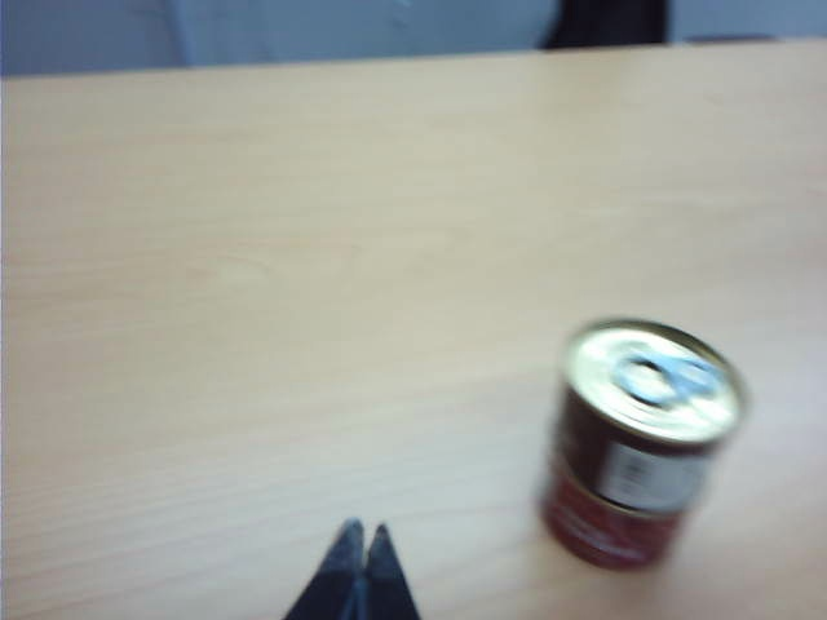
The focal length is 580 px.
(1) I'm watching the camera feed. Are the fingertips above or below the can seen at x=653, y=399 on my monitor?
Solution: Below.
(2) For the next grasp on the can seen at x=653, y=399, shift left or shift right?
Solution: Right.
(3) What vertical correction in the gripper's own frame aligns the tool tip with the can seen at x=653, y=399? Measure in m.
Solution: Down by 0.034 meters.
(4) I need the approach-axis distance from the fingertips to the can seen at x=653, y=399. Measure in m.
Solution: 0.083 meters.
